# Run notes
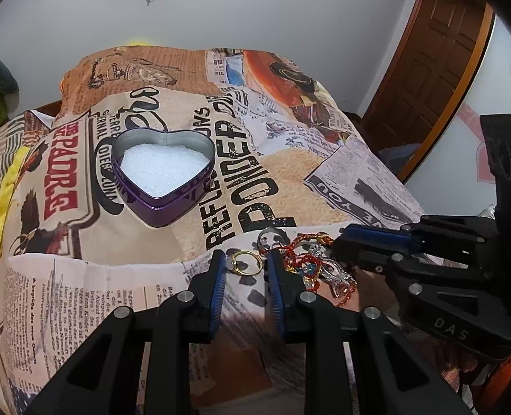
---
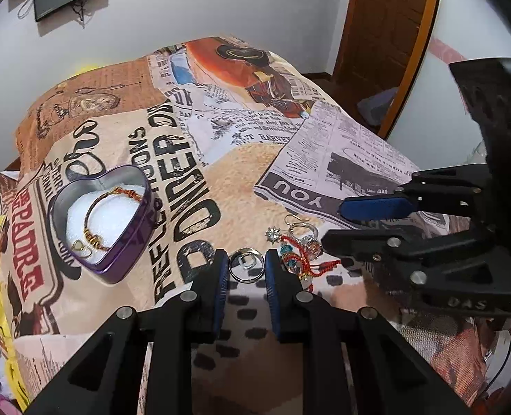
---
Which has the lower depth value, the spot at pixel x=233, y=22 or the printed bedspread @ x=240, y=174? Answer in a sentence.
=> That's the printed bedspread @ x=240, y=174.
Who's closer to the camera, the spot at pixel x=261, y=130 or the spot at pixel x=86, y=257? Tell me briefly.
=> Closer: the spot at pixel x=86, y=257
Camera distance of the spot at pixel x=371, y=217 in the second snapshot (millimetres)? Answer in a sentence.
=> The camera is 138 mm from the spot at pixel x=371, y=217 in the second snapshot.
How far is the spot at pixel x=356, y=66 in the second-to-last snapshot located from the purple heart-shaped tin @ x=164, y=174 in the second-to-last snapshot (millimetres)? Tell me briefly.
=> About 2045 mm.
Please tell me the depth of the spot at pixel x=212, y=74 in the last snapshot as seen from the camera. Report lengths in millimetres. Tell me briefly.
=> Roughly 477 mm.
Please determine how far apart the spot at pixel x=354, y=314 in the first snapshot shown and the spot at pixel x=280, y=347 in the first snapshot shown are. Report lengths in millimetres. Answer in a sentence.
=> I get 43 mm.
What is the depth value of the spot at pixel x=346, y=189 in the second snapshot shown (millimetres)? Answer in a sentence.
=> It's 193 mm away.
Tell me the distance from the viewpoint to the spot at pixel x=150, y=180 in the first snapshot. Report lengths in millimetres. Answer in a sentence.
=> It's about 162 mm away.
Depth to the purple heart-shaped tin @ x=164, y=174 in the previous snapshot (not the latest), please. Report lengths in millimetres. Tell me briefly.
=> About 170 mm from the camera.
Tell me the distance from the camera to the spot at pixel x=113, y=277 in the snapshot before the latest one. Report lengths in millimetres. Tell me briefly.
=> About 115 mm.
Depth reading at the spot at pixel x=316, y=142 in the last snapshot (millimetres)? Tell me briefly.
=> About 271 mm from the camera.
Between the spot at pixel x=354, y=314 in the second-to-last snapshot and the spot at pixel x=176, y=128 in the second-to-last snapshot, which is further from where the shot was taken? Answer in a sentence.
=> I'd go with the spot at pixel x=176, y=128 in the second-to-last snapshot.
